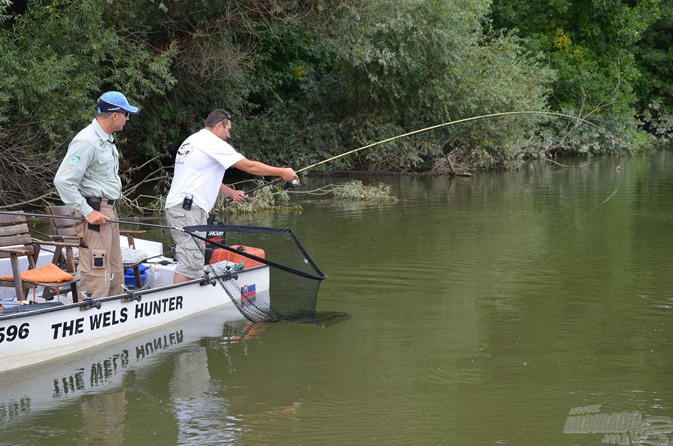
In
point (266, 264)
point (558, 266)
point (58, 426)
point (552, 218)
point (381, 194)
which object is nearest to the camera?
point (58, 426)

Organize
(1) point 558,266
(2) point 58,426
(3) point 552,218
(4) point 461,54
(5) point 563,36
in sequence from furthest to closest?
1. (5) point 563,36
2. (4) point 461,54
3. (3) point 552,218
4. (1) point 558,266
5. (2) point 58,426

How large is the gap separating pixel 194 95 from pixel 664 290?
24.0m

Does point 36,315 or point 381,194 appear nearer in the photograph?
point 36,315

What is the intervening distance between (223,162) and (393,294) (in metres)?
3.53

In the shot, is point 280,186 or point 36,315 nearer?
point 36,315

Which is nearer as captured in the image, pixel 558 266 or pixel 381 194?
pixel 558 266

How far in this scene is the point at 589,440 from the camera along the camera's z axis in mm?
9753

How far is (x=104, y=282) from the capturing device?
1328 centimetres

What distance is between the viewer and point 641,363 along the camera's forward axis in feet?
40.8

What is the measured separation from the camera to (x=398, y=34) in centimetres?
4113

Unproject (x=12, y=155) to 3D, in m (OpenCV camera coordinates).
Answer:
(-6.06, -1.27, 29.97)

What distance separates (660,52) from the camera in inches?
3005

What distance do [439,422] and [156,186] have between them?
24.2 m

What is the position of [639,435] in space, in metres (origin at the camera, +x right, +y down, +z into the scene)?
(1.86, 1.31, 9.85)

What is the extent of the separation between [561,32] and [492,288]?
52.5 m

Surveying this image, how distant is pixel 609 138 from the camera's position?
195 feet

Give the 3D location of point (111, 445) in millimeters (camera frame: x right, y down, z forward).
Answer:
(-1377, 1360, 9788)

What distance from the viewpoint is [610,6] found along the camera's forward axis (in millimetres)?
68451

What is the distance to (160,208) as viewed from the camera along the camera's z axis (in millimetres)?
31120

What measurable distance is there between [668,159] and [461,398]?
44.6 metres

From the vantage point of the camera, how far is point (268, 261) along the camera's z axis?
1398cm

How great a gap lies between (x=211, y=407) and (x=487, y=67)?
36129 millimetres
